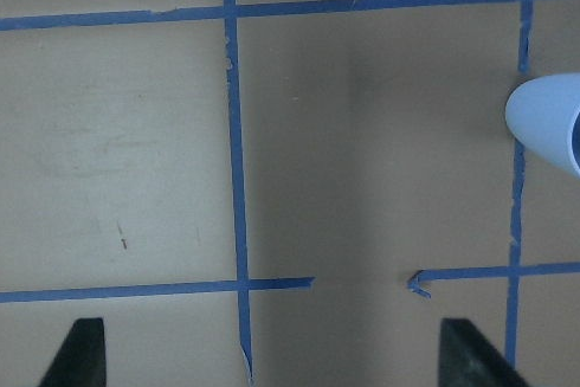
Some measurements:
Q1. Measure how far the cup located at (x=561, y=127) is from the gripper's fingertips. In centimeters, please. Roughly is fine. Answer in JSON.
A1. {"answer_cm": 30}

